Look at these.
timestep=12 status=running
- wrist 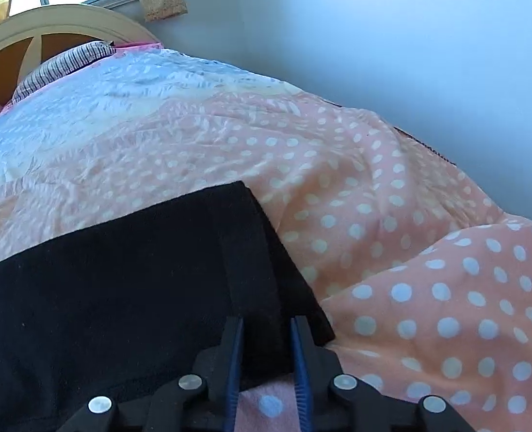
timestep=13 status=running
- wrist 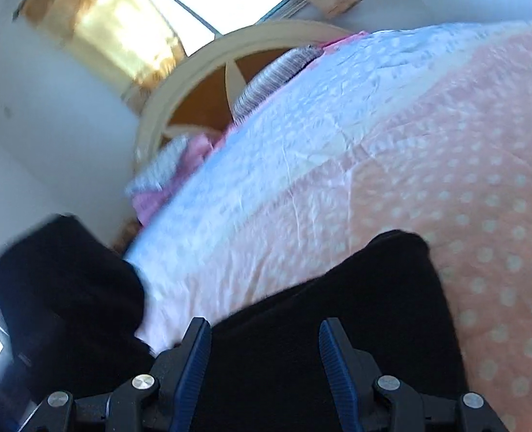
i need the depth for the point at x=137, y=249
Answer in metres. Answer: 1.291 meters
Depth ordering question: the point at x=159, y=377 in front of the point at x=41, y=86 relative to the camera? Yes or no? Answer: yes
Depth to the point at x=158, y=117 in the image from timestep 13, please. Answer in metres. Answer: 1.839 meters
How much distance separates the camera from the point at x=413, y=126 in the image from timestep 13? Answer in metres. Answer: 0.281 meters
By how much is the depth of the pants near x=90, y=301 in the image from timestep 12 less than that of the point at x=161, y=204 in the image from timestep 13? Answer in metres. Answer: 1.411 meters
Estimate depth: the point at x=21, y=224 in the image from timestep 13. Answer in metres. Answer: 1.676 meters
